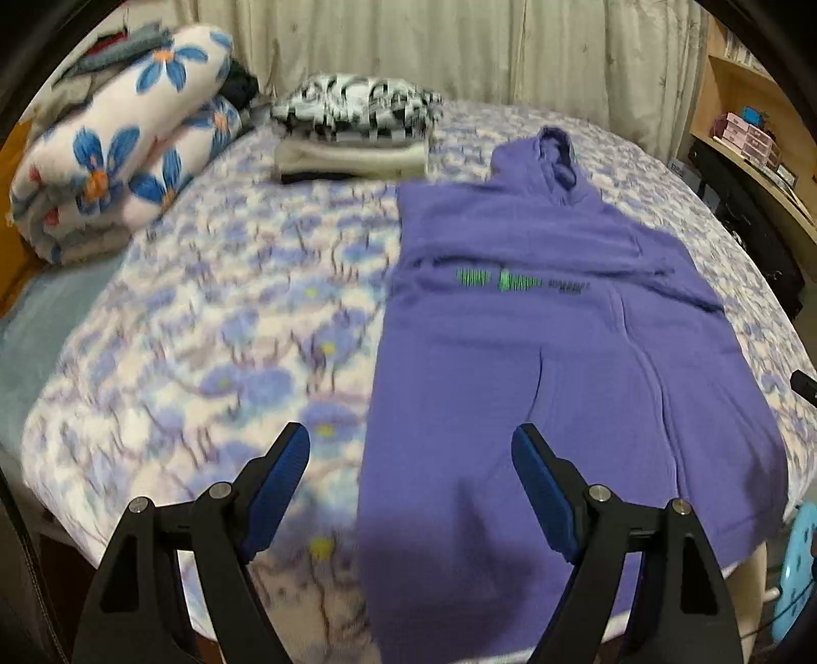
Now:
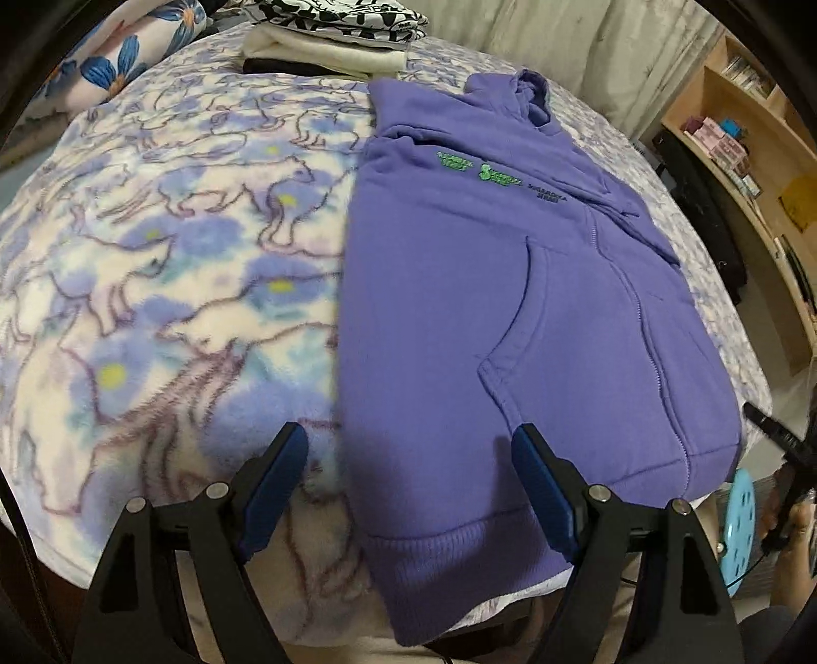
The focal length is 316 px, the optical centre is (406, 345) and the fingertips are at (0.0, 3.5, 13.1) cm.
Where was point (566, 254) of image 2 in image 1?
[582, 357]
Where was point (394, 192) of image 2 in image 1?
[415, 330]
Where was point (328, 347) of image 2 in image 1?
[357, 482]
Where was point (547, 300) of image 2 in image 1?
[550, 417]
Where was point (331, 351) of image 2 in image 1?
[358, 484]
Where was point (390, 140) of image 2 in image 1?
[410, 271]
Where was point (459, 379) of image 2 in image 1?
[465, 488]
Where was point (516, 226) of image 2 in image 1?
[532, 339]
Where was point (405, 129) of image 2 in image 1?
[424, 253]
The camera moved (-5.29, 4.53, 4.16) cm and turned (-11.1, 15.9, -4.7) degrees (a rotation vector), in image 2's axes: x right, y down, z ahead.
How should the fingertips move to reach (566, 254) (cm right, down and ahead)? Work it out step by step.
In image 1: (582, 357)
Lens distortion: large, but it mostly cancels out here
With the camera's turn undone = (582, 357) rotated by (11.1, -15.9, 4.7) degrees = (482, 307)
Shift in x = 482 - 566 = -84 px
Pixels from centre = 482 - 406 = 76 px
Depth = (focal length * move right - pixels from centre * move ahead) / shift = (316 * (-5.29) - 76 * 4.16) / (-84) = (-1671.64 - 316.16) / (-84) = -1987.8 / (-84) = 23.7 cm
Right of the camera ≈ 13.7 cm
Down from the camera ≈ -7.9 cm
Offset = (right, down, depth) - fingertips = (13.7, -7.9, 23.7) - (0.0, 3.5, 13.1) = (13.7, -11.4, 10.6) cm
Between the fingers? no
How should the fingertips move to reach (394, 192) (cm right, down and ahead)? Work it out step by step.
In image 1: (415, 330)
Lens distortion: too large to triangulate
Depth ≈ 20.7 cm
Right of the camera ≈ -0.8 cm
Down from the camera ≈ -11.0 cm
Offset = (right, down, depth) - fingertips = (-0.8, -11.0, 20.7) - (0.0, 3.5, 13.1) = (-0.8, -14.5, 7.6) cm
Between the fingers? no
